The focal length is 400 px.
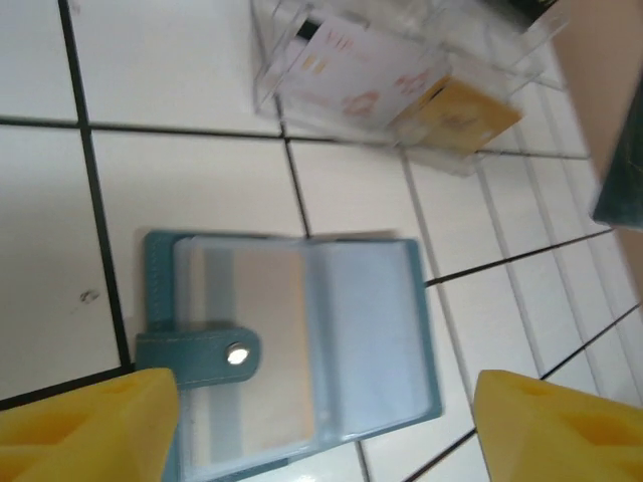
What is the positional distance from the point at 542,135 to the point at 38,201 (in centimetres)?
48.3

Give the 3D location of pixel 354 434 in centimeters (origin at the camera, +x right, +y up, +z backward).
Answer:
(1.7, -9.1, -18.9)

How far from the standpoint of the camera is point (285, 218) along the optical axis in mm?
211

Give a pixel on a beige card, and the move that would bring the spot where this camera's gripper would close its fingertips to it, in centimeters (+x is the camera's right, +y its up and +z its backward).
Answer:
(266,331), offset (-2.5, -0.5, -8.2)

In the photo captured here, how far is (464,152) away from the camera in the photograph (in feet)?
1.06

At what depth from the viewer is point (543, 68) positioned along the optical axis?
50.7 cm

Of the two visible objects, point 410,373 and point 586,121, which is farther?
point 586,121

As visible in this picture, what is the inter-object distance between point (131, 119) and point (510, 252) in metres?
0.31

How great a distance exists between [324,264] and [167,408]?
4.79 inches

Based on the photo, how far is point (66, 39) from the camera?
0.17m

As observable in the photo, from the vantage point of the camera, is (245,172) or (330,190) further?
(330,190)

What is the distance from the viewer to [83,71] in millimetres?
167

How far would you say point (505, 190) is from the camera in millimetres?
365

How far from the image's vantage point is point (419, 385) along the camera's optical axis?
0.22m

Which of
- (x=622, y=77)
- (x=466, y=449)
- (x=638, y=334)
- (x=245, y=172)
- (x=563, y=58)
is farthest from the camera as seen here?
(x=563, y=58)

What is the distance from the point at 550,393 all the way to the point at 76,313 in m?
0.15

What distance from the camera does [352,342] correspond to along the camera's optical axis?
200 mm

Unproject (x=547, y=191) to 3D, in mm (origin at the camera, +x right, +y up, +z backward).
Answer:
(243, 56, -421)
